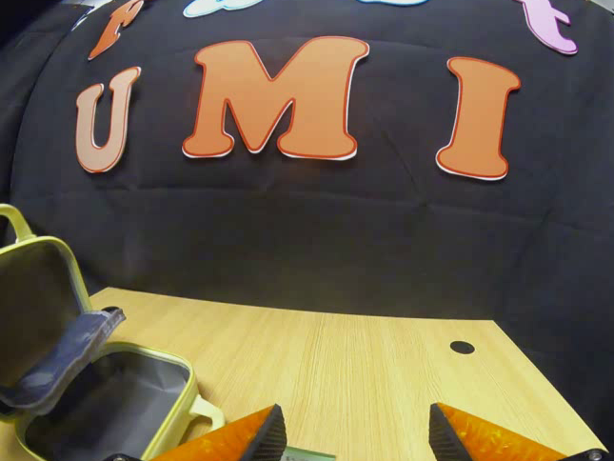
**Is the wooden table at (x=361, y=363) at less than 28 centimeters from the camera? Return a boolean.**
False

